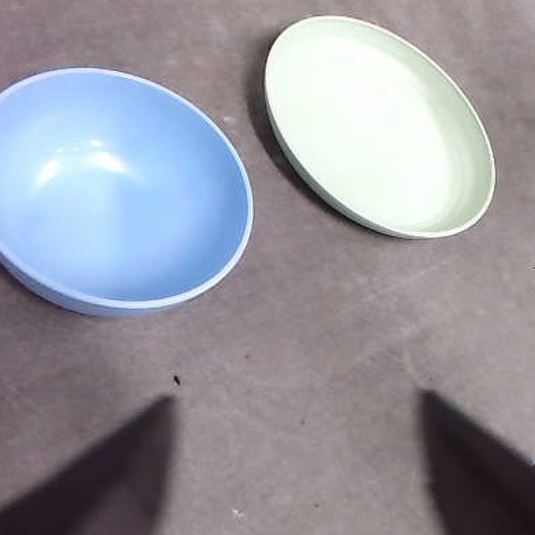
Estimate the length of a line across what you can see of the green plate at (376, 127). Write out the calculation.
True size: about 19.9 cm
Endpoints: (282, 33), (472, 223)
Apparent size = sqrt((472 - 282)^2 + (223 - 33)^2) = 269 px
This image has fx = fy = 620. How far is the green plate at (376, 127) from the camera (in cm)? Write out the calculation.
Distance = focal length * true size / apparent size = 620 * 19.9 / 269 = 45.9 cm
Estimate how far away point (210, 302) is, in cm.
35.9
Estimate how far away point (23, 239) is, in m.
0.31
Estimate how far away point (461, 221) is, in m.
0.46
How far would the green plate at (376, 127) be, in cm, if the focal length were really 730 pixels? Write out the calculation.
Distance = focal length * true size / apparent size = 730 * 19.9 / 269 = 54.0 cm
